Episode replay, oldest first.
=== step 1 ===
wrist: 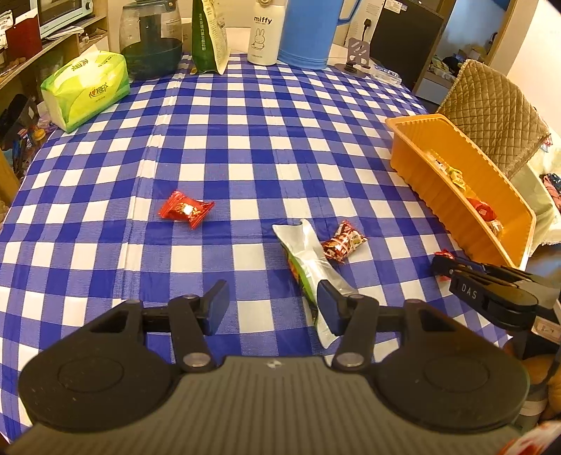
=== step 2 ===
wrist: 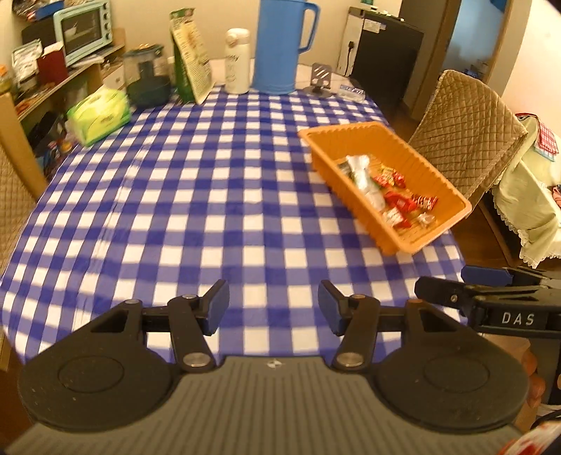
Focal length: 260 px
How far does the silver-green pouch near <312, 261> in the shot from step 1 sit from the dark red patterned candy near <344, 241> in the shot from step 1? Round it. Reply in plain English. Just about 2 inches.
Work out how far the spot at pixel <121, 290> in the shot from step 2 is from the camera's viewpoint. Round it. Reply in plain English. That's 11 inches.
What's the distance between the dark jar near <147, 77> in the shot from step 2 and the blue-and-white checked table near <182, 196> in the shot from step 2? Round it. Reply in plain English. That's roughly 15 inches.
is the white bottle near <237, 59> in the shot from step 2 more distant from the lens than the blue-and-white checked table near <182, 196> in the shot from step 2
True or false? true
